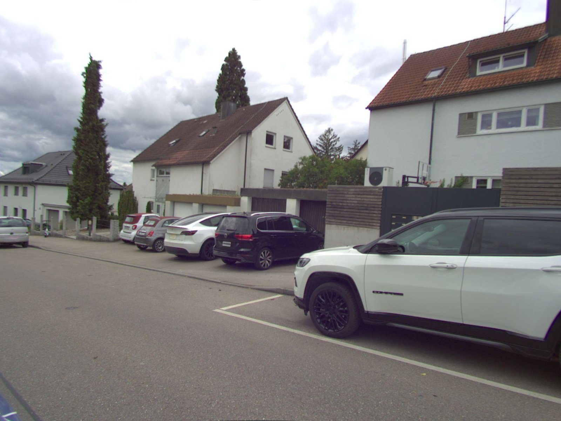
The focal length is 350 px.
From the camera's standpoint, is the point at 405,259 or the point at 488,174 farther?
the point at 488,174

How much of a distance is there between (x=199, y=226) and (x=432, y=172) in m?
11.3

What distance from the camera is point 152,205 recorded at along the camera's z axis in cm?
3030

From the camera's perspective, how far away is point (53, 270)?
9663mm

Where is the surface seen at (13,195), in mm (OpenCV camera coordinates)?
(-35694, -1922, 44527)

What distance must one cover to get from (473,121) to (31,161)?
167ft

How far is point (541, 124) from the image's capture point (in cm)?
1430

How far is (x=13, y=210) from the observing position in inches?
1749

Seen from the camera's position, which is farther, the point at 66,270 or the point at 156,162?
the point at 156,162

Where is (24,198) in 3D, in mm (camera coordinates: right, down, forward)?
(-32307, -1482, 42218)

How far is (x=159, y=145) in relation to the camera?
32.2 meters

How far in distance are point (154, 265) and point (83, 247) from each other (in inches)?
307

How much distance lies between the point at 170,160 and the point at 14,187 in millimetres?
32252

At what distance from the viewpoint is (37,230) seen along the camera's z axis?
91.1 ft

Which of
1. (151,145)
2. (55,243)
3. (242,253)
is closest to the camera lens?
(242,253)

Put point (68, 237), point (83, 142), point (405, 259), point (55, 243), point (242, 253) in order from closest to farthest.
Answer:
point (405, 259) → point (242, 253) → point (55, 243) → point (68, 237) → point (83, 142)

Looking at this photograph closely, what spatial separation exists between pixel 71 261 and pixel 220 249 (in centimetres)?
606

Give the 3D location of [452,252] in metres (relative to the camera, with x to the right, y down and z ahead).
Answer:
(1.80, 0.43, 3.81)

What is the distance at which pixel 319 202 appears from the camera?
14282mm

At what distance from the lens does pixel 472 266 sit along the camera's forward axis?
359 cm

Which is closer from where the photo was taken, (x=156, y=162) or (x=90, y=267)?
(x=90, y=267)

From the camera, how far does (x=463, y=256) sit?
367 cm

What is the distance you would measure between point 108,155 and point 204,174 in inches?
338
